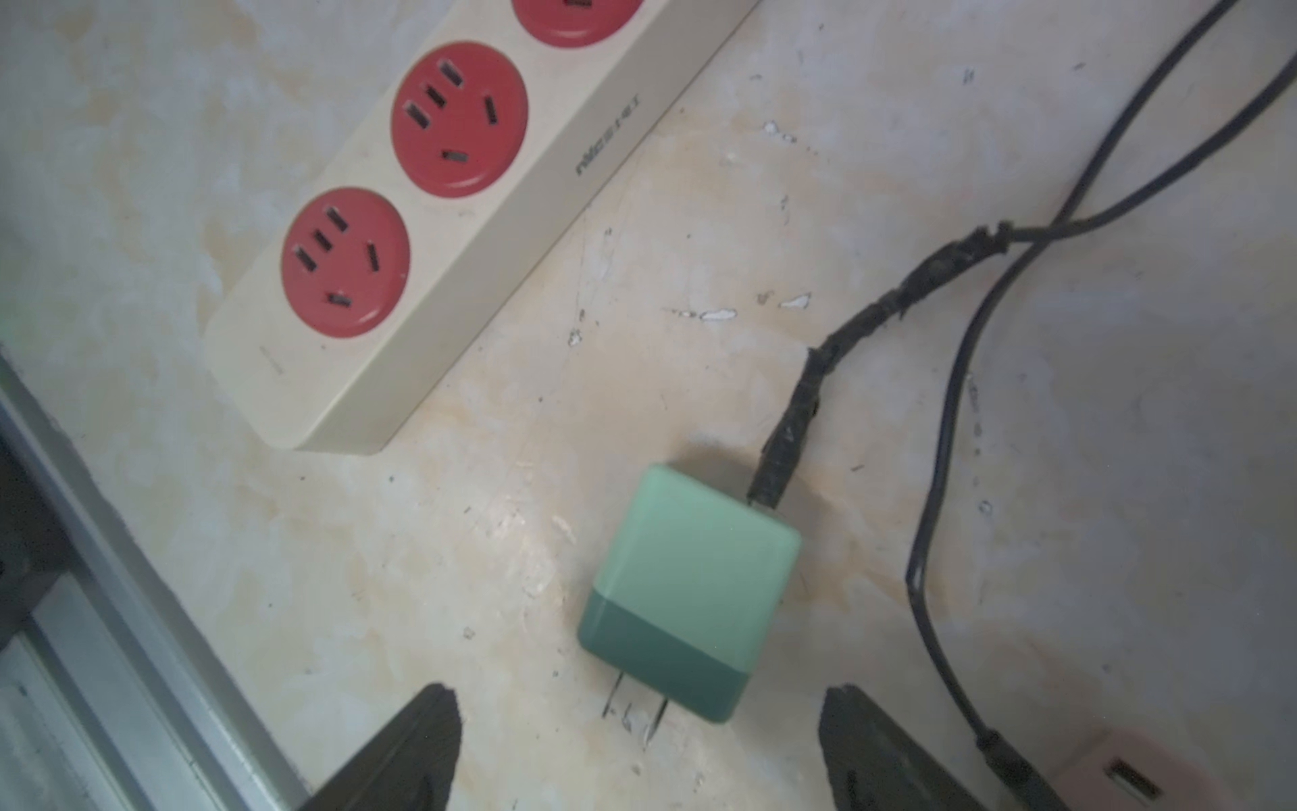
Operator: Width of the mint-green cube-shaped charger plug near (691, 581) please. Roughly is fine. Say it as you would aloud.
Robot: four centimetres
